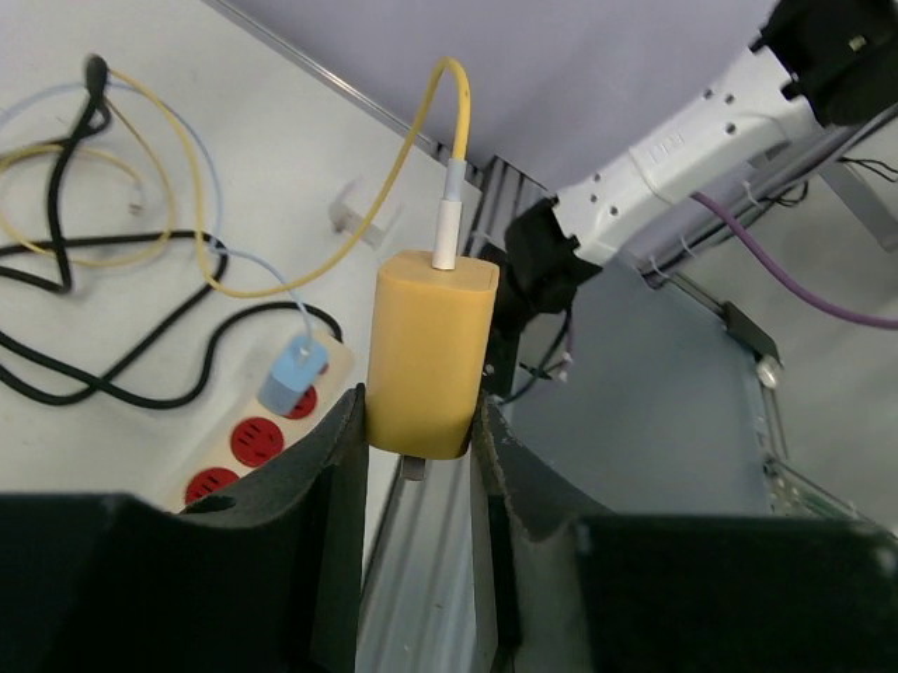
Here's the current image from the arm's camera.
| camera range to the power strip near column 260, row 433 | 37.8 centimetres |
| the blue plug len | 5.9 centimetres |
| the blue plug measured width | 2.7 centimetres |
| depth at the blue plug | 36.7 centimetres |
